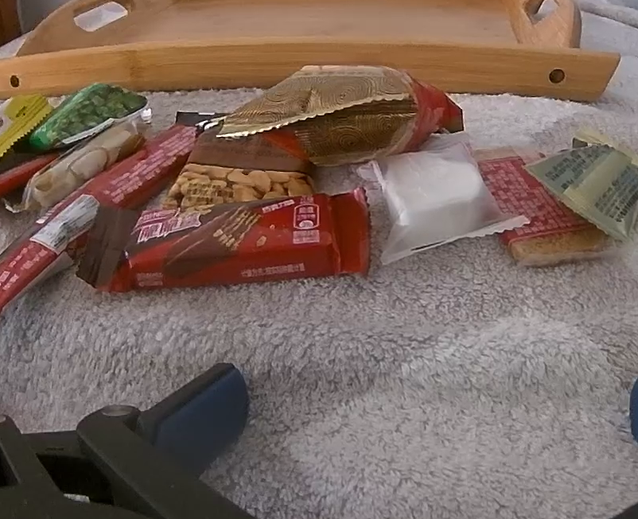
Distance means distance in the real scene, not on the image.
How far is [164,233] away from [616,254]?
0.484ft

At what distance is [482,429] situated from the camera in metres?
0.139

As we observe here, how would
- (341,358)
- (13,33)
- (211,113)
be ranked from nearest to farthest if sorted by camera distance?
1. (341,358)
2. (211,113)
3. (13,33)

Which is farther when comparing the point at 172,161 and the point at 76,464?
the point at 172,161

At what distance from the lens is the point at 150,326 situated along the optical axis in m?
0.172

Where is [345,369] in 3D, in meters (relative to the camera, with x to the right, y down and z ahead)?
(0.007, 0.029, 0.155)

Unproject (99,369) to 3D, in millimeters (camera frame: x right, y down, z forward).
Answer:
(-65, 32, 164)

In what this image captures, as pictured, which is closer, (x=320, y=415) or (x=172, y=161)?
(x=320, y=415)

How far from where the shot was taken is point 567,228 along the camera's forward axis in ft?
0.583

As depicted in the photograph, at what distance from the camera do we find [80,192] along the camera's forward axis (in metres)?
0.214

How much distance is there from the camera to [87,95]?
257 mm

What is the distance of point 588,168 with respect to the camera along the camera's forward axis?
18.7cm

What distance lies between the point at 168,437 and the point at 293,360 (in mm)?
61

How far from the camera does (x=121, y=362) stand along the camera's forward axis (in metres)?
0.165

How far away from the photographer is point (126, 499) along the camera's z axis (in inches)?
2.94

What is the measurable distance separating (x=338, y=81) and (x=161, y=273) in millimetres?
82

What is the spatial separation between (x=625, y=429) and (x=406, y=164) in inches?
4.37

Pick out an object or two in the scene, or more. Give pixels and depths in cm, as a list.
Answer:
- olive packet [602,181]: 18.3 cm
- red wafer pack [236,239]: 18.0 cm
- white packet [433,197]: 18.1 cm
